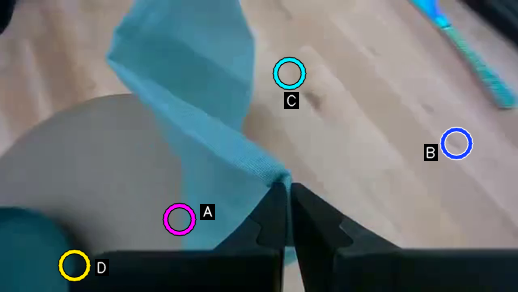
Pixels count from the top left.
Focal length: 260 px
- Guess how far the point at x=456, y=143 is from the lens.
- 0.274 m
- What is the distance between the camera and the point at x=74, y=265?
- 0.273 m
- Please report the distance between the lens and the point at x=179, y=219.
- 0.286 m
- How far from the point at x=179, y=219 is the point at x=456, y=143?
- 0.308 m
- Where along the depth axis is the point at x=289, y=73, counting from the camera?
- 0.325 m
